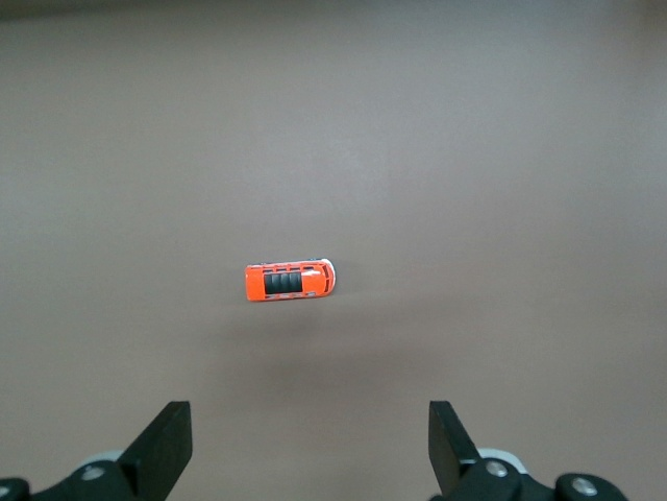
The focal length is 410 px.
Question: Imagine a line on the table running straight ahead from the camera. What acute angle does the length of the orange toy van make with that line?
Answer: Approximately 82°

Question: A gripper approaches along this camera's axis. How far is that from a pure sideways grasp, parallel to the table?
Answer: Approximately 85°

